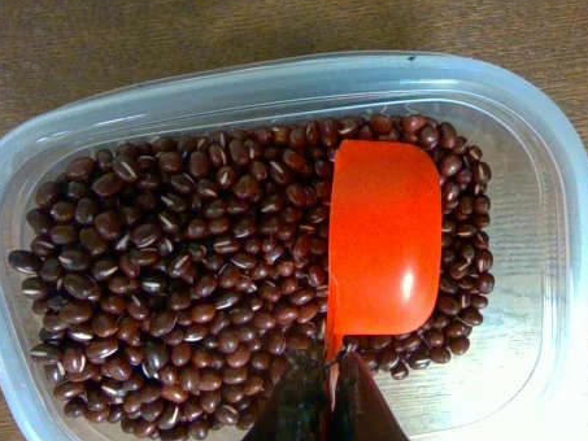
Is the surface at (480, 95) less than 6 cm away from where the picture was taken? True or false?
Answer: false
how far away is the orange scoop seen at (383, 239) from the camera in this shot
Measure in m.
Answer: Looks like 0.108 m.
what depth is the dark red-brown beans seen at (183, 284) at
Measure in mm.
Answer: Roughly 125 mm.
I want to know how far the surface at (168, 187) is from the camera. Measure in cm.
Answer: It's about 12.3 cm away.
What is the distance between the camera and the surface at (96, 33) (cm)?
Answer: 17.1 cm.
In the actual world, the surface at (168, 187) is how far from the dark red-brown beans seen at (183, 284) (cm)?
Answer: approx 2.8 cm
